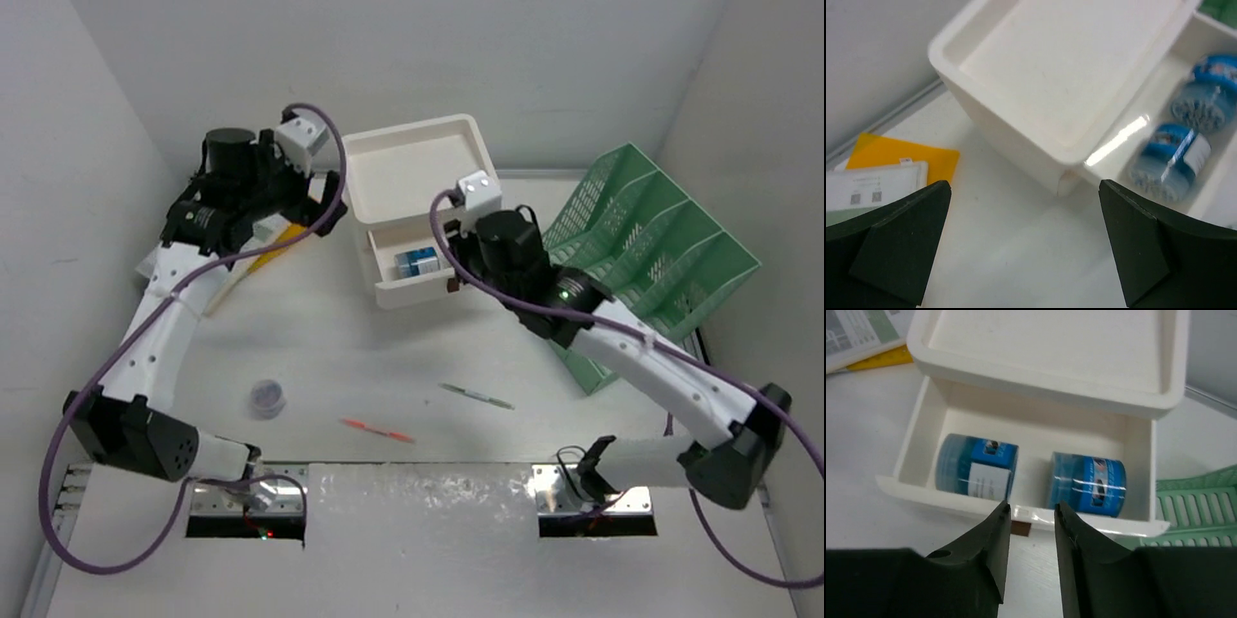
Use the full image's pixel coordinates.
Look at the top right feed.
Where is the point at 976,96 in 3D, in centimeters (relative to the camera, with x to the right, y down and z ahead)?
(-5.4, -5.8, 24.1)

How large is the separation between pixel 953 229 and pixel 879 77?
1.117 ft

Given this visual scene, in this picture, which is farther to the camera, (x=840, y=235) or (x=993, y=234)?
(x=993, y=234)

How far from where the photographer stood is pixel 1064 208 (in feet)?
1.526

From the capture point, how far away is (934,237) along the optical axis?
0.421 feet

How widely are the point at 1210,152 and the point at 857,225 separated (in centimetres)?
31.3

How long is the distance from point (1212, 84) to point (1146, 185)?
5.36 inches

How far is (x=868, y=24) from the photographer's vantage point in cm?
41.8

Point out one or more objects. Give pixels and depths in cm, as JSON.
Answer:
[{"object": "yellow folder", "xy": [896, 158], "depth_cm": 51.0}]

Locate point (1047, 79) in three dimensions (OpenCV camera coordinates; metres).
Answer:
(0.015, -0.083, 0.269)

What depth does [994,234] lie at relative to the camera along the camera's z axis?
18.15 inches

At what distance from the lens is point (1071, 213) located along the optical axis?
18.19 inches

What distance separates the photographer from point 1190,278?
0.064 meters

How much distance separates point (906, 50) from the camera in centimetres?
49.5

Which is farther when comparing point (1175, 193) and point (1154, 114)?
point (1154, 114)

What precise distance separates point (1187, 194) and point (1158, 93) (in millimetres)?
150

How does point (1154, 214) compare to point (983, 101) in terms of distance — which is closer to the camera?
point (1154, 214)

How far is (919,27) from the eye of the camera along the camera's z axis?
1.560ft
